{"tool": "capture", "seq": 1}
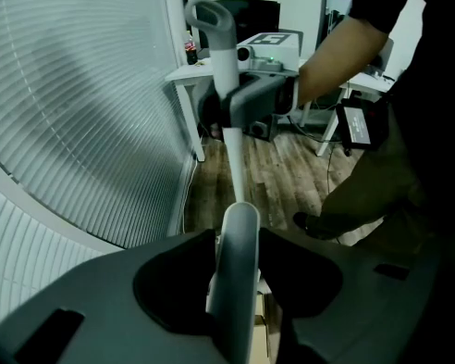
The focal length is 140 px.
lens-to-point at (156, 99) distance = 647 millimetres
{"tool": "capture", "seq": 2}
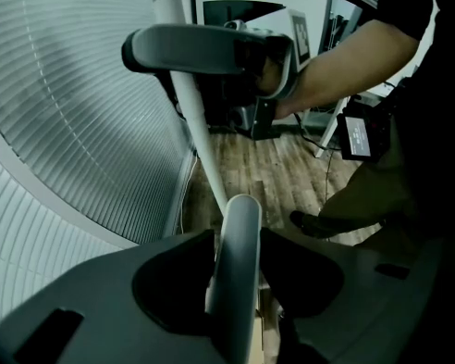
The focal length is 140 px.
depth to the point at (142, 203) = 588 millimetres
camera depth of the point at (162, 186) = 774 millimetres
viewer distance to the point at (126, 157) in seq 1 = 479 millimetres
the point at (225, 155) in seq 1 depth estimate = 1232 millimetres
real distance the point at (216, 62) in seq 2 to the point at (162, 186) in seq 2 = 796 millimetres
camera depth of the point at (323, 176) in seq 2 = 1052 millimetres
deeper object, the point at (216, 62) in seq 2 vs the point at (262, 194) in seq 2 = the point at (262, 194) in seq 2
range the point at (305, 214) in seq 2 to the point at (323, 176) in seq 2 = 453 millimetres
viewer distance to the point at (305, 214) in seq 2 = 845 millimetres
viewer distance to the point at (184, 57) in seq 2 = 63 millimetres
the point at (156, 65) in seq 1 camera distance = 580 millimetres
